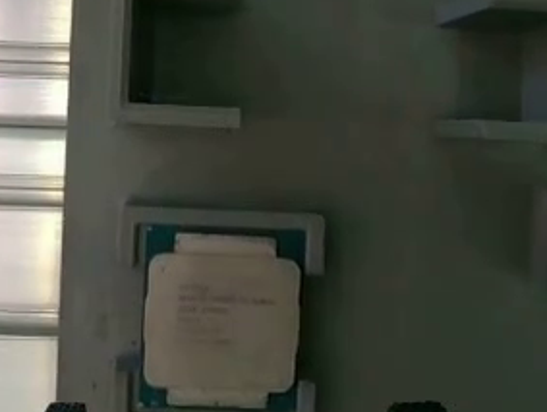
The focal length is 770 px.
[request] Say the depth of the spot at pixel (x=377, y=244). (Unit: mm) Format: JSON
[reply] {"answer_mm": 236}
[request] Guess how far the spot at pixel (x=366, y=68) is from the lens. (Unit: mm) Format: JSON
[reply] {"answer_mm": 228}
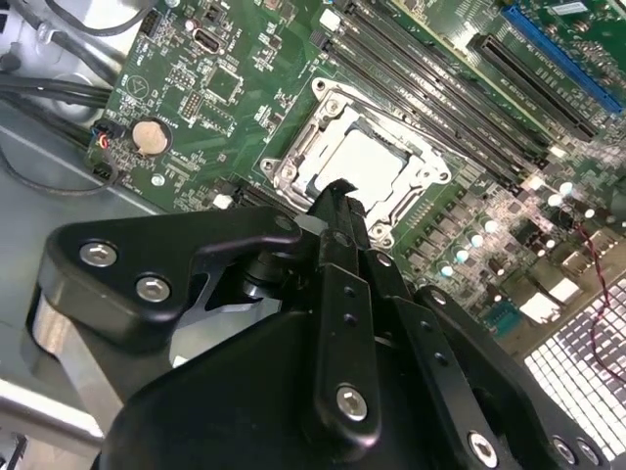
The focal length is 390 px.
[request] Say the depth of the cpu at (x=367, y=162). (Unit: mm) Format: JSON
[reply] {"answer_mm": 232}
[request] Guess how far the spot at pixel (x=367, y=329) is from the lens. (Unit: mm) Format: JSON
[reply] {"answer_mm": 85}
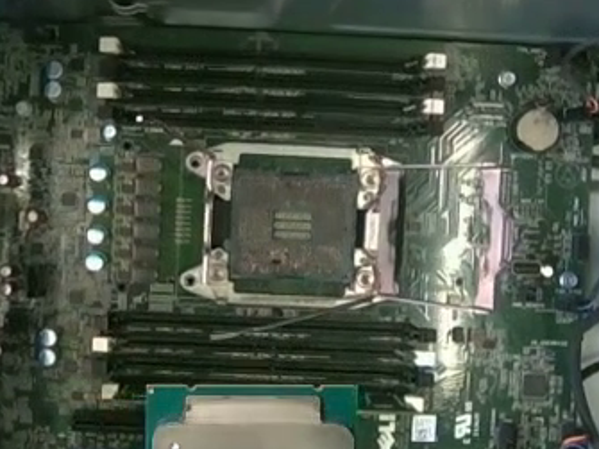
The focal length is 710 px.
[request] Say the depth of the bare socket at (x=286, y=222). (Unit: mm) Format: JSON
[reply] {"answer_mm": 339}
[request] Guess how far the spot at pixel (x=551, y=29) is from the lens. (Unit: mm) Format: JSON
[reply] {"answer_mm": 331}
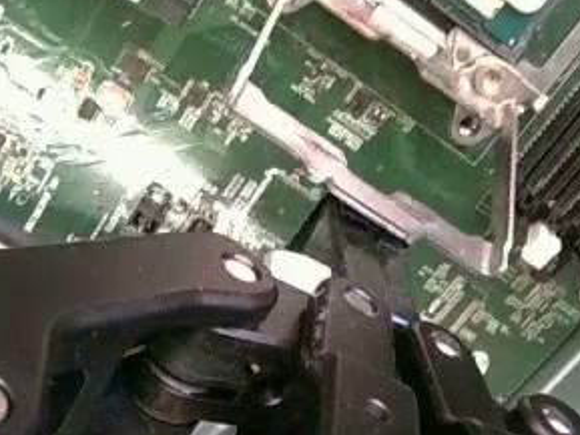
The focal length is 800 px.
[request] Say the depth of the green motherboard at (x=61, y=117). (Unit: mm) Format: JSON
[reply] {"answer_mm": 206}
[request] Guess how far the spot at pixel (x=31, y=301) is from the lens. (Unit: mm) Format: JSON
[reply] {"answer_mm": 88}
